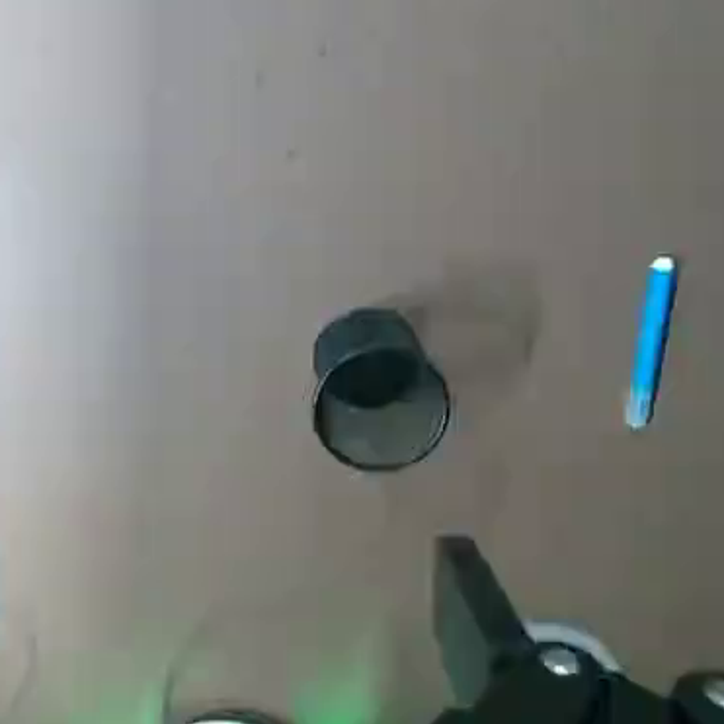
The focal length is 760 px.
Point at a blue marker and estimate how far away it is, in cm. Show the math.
Location: (660, 285)
Opposite edges: (635, 428), (666, 255)
Span in the image = sqrt((666 - 635)**2 + (428 - 255)**2) = 176 px
True span ~ 14.0 cm
Depth = focal length * true span / span in the image = 760 * 14.0 / 176 = 60.5 cm
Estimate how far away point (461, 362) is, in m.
0.585
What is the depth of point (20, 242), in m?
0.573
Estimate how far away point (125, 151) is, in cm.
55.2
